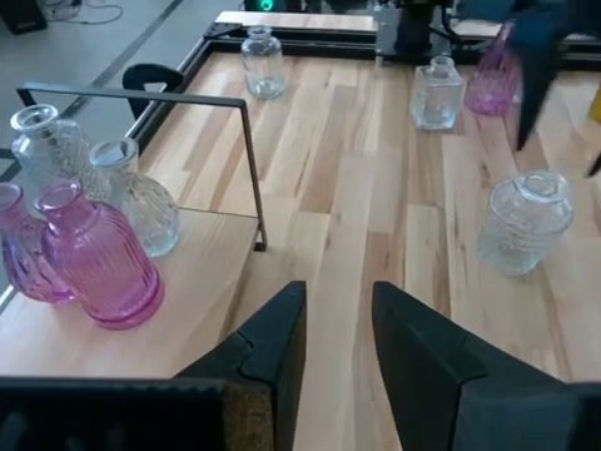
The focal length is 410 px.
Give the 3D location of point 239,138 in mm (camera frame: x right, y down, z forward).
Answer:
(-86, -124, 582)

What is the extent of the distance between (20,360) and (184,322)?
0.13 m

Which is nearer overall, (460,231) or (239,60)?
(460,231)

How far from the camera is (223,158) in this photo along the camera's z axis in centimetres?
55.3

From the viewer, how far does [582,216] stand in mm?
454

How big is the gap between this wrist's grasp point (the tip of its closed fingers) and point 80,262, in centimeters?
24.1

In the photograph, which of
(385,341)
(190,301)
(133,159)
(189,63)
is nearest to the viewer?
(385,341)

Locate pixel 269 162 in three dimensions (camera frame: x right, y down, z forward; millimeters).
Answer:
(-41, -84, 542)

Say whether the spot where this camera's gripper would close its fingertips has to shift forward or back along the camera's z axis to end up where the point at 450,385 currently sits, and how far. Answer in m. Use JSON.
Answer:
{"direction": "back", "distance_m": 0.047}

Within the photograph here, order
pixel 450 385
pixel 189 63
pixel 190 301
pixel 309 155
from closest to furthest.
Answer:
pixel 450 385 → pixel 190 301 → pixel 309 155 → pixel 189 63

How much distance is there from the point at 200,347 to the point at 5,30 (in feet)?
12.34

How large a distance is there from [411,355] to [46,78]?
3071 mm

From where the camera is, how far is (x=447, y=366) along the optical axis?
0.208 ft

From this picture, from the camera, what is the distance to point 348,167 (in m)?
0.53

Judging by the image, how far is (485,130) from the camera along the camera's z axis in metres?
0.56

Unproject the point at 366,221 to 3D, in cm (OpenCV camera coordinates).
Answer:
(7.6, -0.5, 46.5)

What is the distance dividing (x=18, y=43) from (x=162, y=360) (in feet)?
11.44

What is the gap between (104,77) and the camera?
2.51 metres

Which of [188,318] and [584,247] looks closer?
[188,318]

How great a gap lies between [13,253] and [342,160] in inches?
14.65

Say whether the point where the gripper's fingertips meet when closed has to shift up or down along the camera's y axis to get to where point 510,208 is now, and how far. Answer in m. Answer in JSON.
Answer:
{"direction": "up", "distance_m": 0.035}

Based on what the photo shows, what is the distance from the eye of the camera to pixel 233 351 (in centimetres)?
6.7

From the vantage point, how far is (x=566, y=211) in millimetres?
352

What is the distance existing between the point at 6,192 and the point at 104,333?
132 mm

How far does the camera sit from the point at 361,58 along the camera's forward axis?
2.356 feet

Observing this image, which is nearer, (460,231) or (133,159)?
(133,159)

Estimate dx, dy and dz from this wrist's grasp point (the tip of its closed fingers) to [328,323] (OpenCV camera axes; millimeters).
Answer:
(15, 73, 274)
